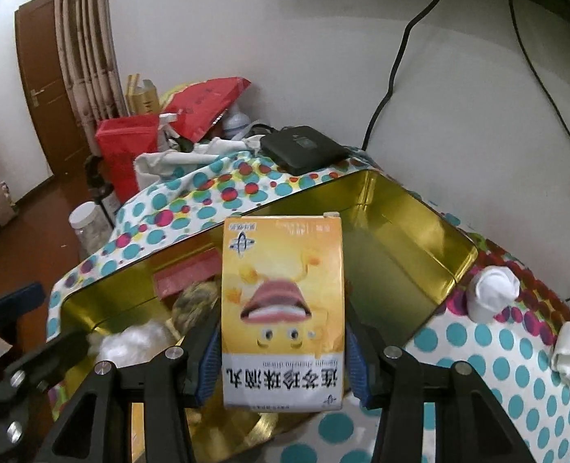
**Question:** How much farther off is the gold tin located at x=418, y=224 than pixel x=196, y=394? A rough figure will do. Say it as you would aloud.
**Answer:** One hundred seventy-three millimetres.

**Question:** Give me the direct distance from the yellow medicine box located at x=282, y=310 to the gold tin located at x=418, y=224. A rough figure will do. Say it as you would aloud.
**Answer:** One hundred ninety-nine millimetres.

**Question:** How far is it from pixel x=196, y=394 over to pixel x=280, y=382? A rough figure will do. Say it as you would aloud.
**Answer:** Thirty-six millimetres.

**Question:** which of the yellow medicine box located at x=282, y=310 and pixel x=276, y=36 does the camera see from farther away
**Answer:** Pixel x=276, y=36.

**Question:** Depth to pixel x=316, y=338, please. A rough figure will do. Say it as you would aloud.
**Answer:** Ninety-two millimetres.

**Question:** 54 millimetres: is pixel x=288, y=353 farther than that from the camera? Answer yes or no.
**Answer:** Yes.

